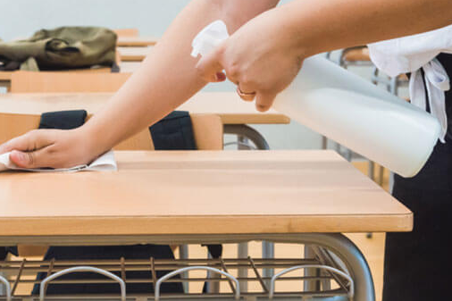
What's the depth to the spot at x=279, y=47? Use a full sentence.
The camera sees the spot at x=279, y=47 at a depth of 1.202 meters.
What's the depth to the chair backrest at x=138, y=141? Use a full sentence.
The camera sees the chair backrest at x=138, y=141 at a depth of 1.999 meters.
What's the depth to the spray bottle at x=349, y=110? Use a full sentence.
The camera sees the spray bottle at x=349, y=110 at a depth of 1.247 meters.
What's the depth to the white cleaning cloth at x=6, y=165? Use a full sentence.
The camera sees the white cleaning cloth at x=6, y=165 at a depth of 1.440 meters.
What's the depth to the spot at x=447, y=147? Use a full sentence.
The camera sees the spot at x=447, y=147 at a depth of 1.315 meters.
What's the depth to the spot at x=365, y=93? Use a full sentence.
The camera sees the spot at x=365, y=93 at a depth of 1.257 meters.
